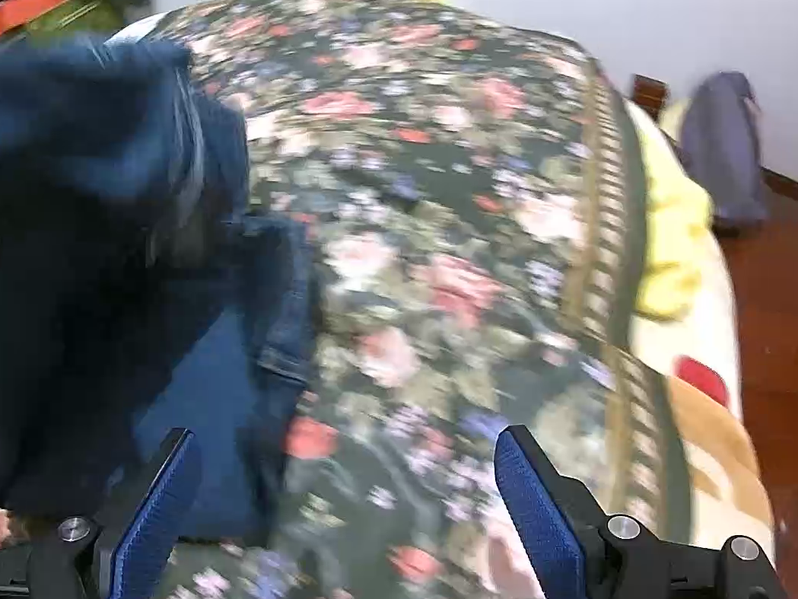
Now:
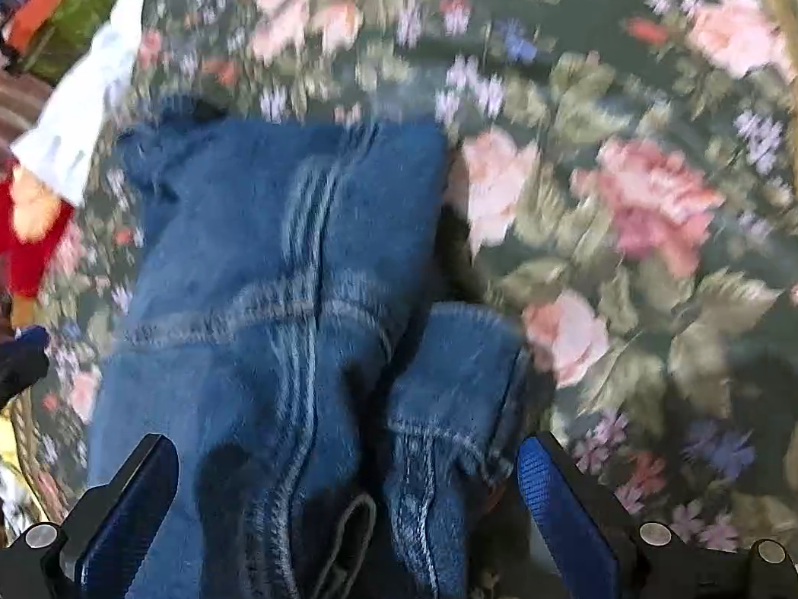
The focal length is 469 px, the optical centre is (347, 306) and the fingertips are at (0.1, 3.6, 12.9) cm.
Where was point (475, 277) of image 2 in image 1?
[331, 307]
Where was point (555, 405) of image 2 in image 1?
[372, 394]
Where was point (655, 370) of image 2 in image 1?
[444, 380]
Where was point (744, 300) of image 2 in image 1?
[510, 341]
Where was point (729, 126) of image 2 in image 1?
[523, 266]
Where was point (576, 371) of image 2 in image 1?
[390, 377]
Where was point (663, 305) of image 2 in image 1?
[455, 343]
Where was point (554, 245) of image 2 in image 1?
[392, 300]
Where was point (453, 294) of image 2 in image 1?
[311, 317]
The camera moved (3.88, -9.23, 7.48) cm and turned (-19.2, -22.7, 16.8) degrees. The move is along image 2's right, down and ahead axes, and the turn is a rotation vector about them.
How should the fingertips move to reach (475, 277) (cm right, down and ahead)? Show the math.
In image 1: (331, 307)
Lens distortion: small
Corrected for the turn = (331, 307) rotated by (19.2, 22.7, -16.8) degrees = (504, 114)
Parallax in y = 114 - 277 = -163 px
Pixels from centre = 114 - 306 = -192 px
Depth = (focal length * move down - pixels from centre * move ahead) / parallax = (469 * (-9.23) - (-192) * 7.48) / (-163) = (-4328.87 - (-1436.16)) / (-163) = -2892.71 / (-163) = 17.7 cm
Right of the camera = (x - centre x) * depth / focal length = (475 - 347) * 17.7 / 469 = 4.8 cm
Down from the camera = (y - centre y) * depth / focal length = (277 - 306) * 17.7 / 469 = -1.1 cm
Offset = (right, down, depth) - fingertips = (4.8, -1.1, 17.7) - (0.1, 3.6, 12.9) = (4.7, -4.7, 4.8) cm
Is that point where the fingertips would close? no
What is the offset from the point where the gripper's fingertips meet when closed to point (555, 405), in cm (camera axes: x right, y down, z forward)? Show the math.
In image 1: (372, 394)
Lens distortion: noticeable, but triangulation still works here
Corrected for the turn = (372, 394) rotated by (19.2, 22.7, -16.8) degrees = (576, 194)
Parallax in y = 194 - 405 = -211 px
Pixels from centre = 194 - 306 = -112 px
Depth = (focal length * move down - pixels from centre * move ahead) / parallax = (469 * (-9.23) - (-112) * 7.48) / (-211) = (-4328.87 - (-837.76)) / (-211) = -3491.11 / (-211) = 16.5 cm
Right of the camera ~ 8.0 cm
Down from the camera ~ 3.8 cm
Offset = (right, down, depth) - fingertips = (8.0, 3.8, 16.5) - (0.1, 3.6, 12.9) = (7.9, 0.2, 3.6) cm
Is that point where the fingertips would close? no
